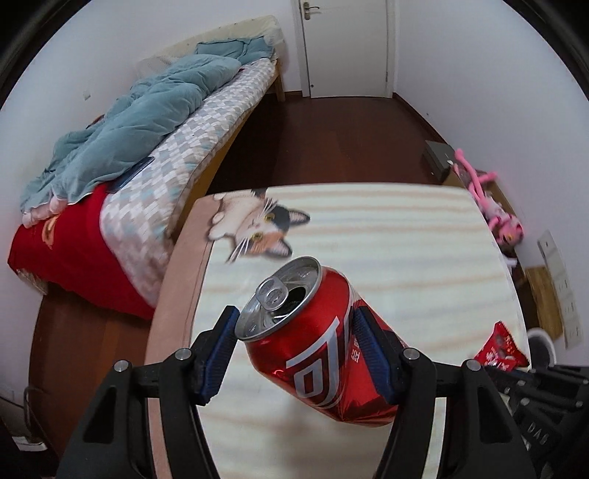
Depth of the surface at x=209, y=227 from the viewer in centimetres?
36.6

Depth of the surface at x=387, y=227 from the viewer in centimetres?
32.8

Depth of the surface at x=266, y=94 from the viewer in centimetres?
188.6

Depth of the surface at x=412, y=327 from the viewer in centimetres?
24.0

Depth of the surface at x=304, y=133 from the viewer in centimetres?
139.8

Depth of the surface at x=273, y=223 from the viewer in centimetres?
35.5

Report the point-to-point distance between the surface at x=387, y=227 and the surface at x=424, y=365. I need it in centimetres.
29.2

quick q: the surface at x=424, y=365 under 3 cm from the cam?
No.

